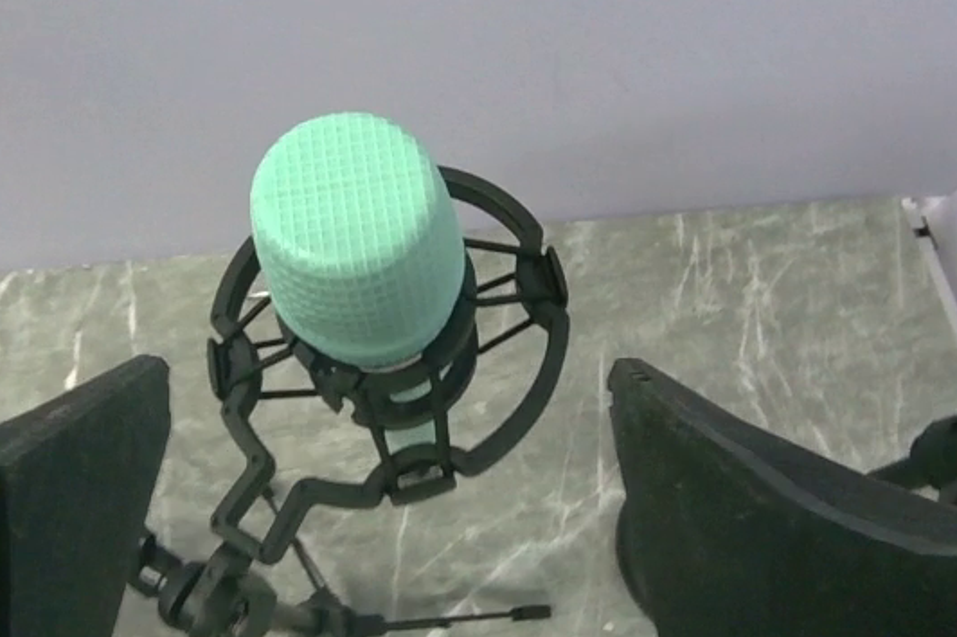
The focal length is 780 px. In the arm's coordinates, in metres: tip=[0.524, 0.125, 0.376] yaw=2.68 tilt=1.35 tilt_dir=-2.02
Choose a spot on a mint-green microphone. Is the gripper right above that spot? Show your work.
Mint-green microphone: pixel (360, 234)
Going straight down, the gripper lands at: (409, 450)
Error right in the picture ≈ -0.003 m
Error up in the picture ≈ 0.021 m
Picture right, in the arm's axes = (cos(yaw), sin(yaw)) = (cos(2.68), sin(2.68)) = (-0.895, 0.445)
Picture up, in the arm's axes = (-sin(yaw), cos(yaw)) = (-0.445, -0.895)
Move = error right × picture right + error up × picture up = -0.003 × (-0.895, 0.445) + 0.021 × (-0.445, -0.895) = (-0.007, -0.020) m
Target = tip + move = (0.524, 0.125) + (-0.007, -0.020) = (0.517, 0.105) m
Length of the move = √((-0.007)² + (-0.020)²) = 0.021 m
Lined up (within 0.02 m)? 0.021 ≥ 0.02, so no
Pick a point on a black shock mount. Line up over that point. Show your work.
Black shock mount: pixel (430, 387)
Going straight down, the gripper lands at: (409, 450)
Error right in the picture ≈ 0.006 m
Error up in the picture ≈ 0.014 m
Picture right, in the arm's axes = (cos(yaw), sin(yaw)) = (cos(2.68), sin(2.68)) = (-0.895, 0.445)
Picture up, in the arm's axes = (-sin(yaw), cos(yaw)) = (-0.445, -0.895)
Move = error right × picture right + error up × picture up = 0.006 × (-0.895, 0.445) + 0.014 × (-0.445, -0.895) = (-0.012, -0.010) m
Target = tip + move = (0.524, 0.125) + (-0.012, -0.010) = (0.512, 0.115) m
Length of the move = √((-0.012)² + (-0.010)²) = 0.016 m
Lined up before the move (within 0.02 m)? 0.016 < 0.02, so yes
